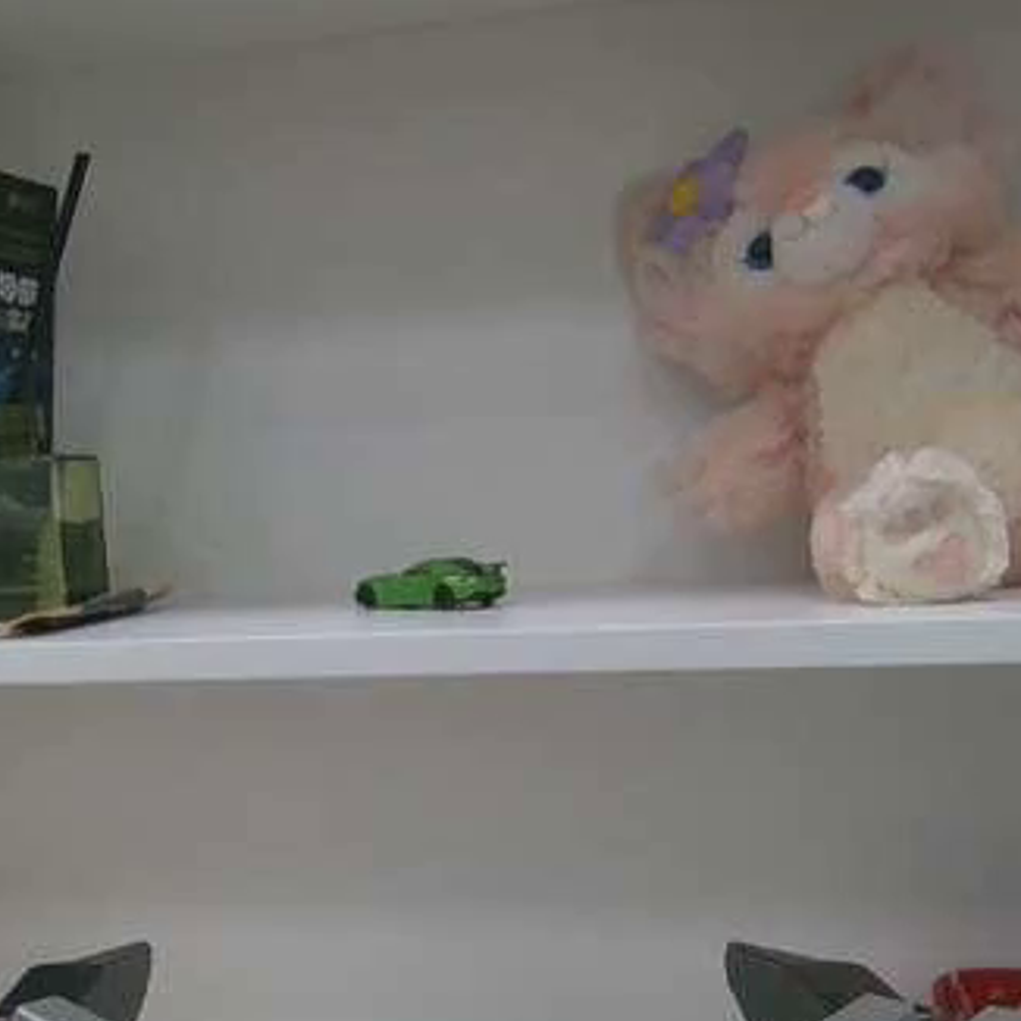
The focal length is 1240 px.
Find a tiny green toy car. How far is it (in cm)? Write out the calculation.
Pixel: (440, 580)
Opposite edges: (358, 584), (505, 584)
Size in pixels = 505 - 358 = 147 px
True size ≈ 7.7 cm
Distance from the camera = focal length × true size / size in pixels = 1240 × 7.7 / 147 = 65.0 cm
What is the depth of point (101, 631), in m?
0.60
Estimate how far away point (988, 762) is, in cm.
70.3
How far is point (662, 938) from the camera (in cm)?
75.9
